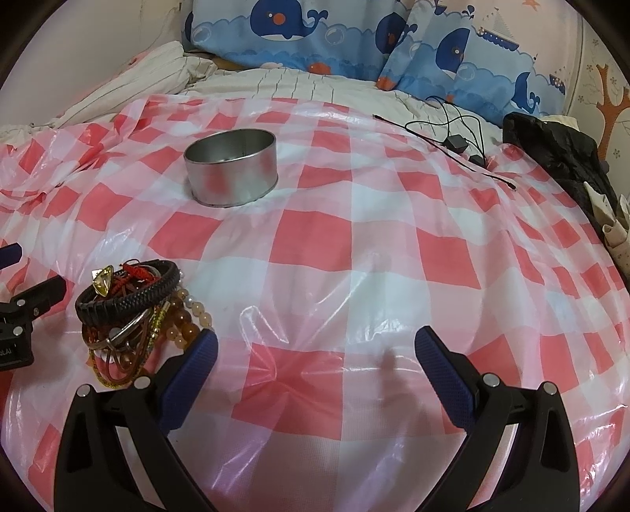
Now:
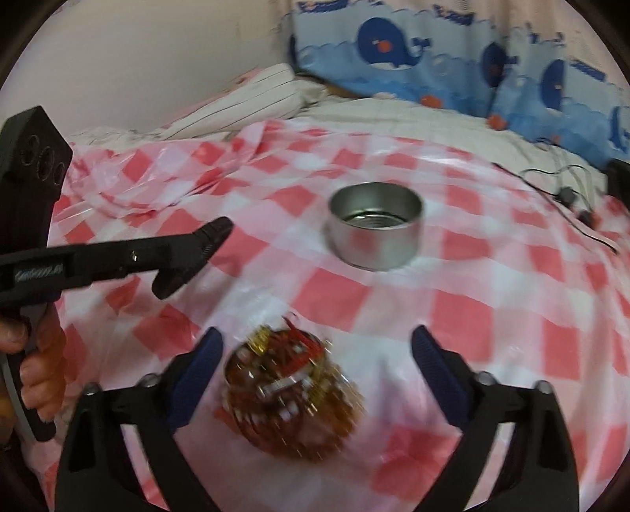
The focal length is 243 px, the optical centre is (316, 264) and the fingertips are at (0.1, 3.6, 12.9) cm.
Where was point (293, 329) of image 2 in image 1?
[132, 265]
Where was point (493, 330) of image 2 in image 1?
[351, 241]
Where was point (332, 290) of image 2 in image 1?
[186, 228]
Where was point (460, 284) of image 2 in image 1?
[313, 204]
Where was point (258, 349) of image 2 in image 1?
[103, 290]
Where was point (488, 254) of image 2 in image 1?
[349, 178]
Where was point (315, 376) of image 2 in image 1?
[154, 300]
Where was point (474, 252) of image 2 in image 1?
[334, 179]
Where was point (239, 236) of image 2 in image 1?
[108, 196]
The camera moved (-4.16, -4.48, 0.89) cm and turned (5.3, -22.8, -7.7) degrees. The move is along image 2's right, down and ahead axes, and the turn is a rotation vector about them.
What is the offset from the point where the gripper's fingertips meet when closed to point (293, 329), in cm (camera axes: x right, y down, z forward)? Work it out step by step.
Match in image 1: (132, 265)
Lens distortion: too large to triangulate
Depth by eye ≈ 16.8 cm
Right of the camera = (x − centre x) × depth / focal length = (293 − 316) × 16.8 / 243 = -1.6 cm
Down from the camera = (y − centre y) × depth / focal length = (329 − 264) × 16.8 / 243 = 4.5 cm
Offset = (right, down, depth) − fingertips = (-1.6, 4.5, 16.8) − (0.1, 3.6, 12.9) = (-1.7, 0.9, 3.9) cm
Would closing now pinch that exact spot? no
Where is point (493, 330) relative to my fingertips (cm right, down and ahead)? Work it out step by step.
Match in image 1: (351, 241)
Lens distortion: too large to triangulate
Depth by eye ≈ 14.5 cm
Right of the camera ≈ 13.6 cm
Down from the camera ≈ 5.1 cm
Offset = (right, down, depth) − fingertips = (13.6, 5.1, 14.5) − (0.1, 3.6, 12.9) = (13.5, 1.5, 1.6) cm
Would closing now pinch that exact spot? no
